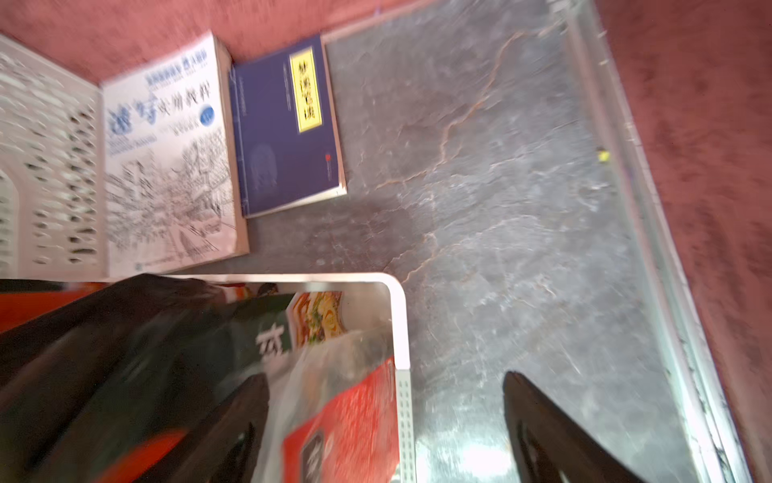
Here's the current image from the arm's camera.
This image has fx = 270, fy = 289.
Input: Looking at the image, is the sketch book at (119, 186) situated on the gripper's left or right?
Output: left
Input: How far is the fingertip position from the navy book at (288, 146)? Measure in centimeters. Round it.
Output: 29
Input: distance from camera to the sketch book at (119, 186)? Measure in centimeters. Round it.
Output: 35
